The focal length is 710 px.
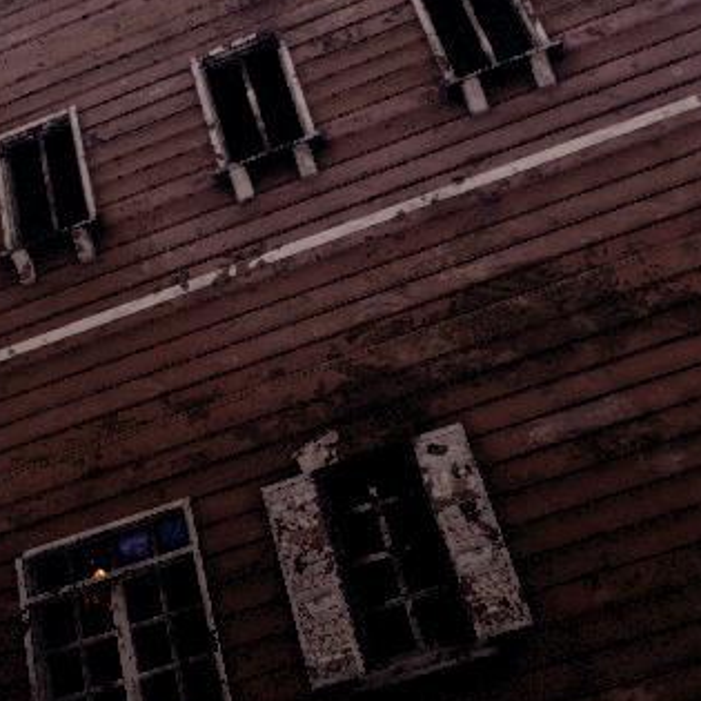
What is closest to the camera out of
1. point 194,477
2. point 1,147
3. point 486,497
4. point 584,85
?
point 486,497

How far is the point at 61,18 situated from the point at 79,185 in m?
1.82

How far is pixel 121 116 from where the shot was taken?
6447 millimetres

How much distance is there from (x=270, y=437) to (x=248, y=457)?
0.22 m

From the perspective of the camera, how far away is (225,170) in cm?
586

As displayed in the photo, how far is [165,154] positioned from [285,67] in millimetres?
1291

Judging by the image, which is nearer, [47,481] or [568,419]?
[568,419]

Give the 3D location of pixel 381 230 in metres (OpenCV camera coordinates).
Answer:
(0.23, -0.92, 5.60)

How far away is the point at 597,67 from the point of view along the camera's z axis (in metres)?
5.74

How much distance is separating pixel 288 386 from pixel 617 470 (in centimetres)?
236

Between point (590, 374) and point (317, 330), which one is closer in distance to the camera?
point (590, 374)

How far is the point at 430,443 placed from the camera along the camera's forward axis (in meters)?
4.92

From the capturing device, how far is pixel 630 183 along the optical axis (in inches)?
211

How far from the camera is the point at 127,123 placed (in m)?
6.40

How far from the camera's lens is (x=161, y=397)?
18.0ft

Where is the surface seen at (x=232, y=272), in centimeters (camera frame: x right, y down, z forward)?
(-96, -61, 570)

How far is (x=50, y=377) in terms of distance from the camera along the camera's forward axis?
5.69 m

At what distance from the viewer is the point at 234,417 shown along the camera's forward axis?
5300mm

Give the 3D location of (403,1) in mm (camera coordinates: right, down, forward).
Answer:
(449, -3007, 6275)

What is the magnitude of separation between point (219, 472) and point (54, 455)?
1.38 m

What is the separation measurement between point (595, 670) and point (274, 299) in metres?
3.38

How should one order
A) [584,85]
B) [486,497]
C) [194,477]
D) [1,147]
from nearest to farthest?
[486,497]
[194,477]
[584,85]
[1,147]

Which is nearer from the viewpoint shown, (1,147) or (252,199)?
(252,199)
